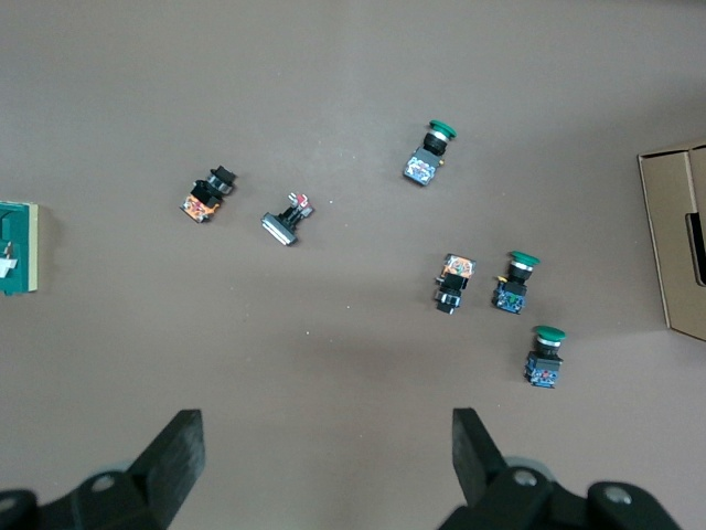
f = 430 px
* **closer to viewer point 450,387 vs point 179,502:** point 179,502
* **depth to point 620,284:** 23.0 inches
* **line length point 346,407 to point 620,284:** 16.5 inches
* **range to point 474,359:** 23.7 inches
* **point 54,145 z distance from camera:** 22.6 inches
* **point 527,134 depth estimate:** 22.1 inches
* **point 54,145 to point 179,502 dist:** 24.3 inches
